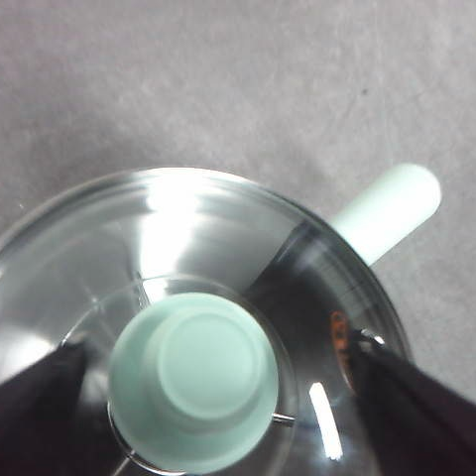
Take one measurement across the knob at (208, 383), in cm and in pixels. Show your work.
True size ≈ 4.5 cm
Edge pixels: (109, 383), (278, 383)
Apparent size = 278 - 109 = 169 px
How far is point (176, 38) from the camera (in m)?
0.392
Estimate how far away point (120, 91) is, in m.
0.360
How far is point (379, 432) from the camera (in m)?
0.102
